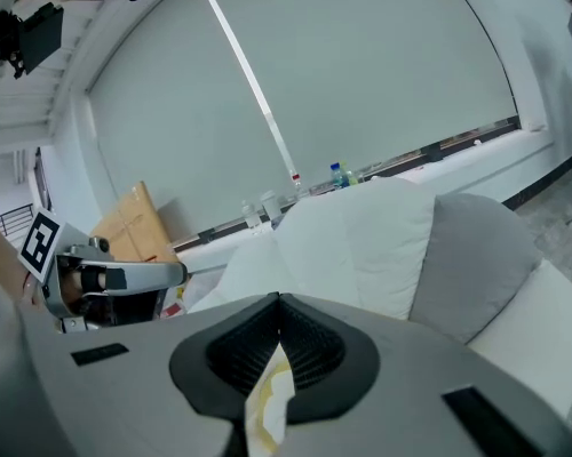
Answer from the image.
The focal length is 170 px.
Depth reading at point (158, 266) in millimeters?
=> It's roughly 146 mm from the lens.
Point (421, 315) closer than point (291, 64)?
=> Yes
Please report the distance between the lens and point (346, 138). (in millimeters)
=> The depth is 849 mm.
What is the Euclidean distance between point (421, 315) and point (291, 64) in millimeters?
=> Close to 1220 mm.
how far is point (158, 266) from point (124, 211) in real life
(in millimeters)
=> That's roughly 1490 mm.
Estimate depth: point (172, 257). (in millimeters)
=> I'd say 1066 mm.
What's the camera's distance to point (124, 211) in millimeters?
=> Depth: 1061 mm.
Distance of point (397, 142) from the lens in millimeters?
=> Point (397, 142) sits about 804 mm away.
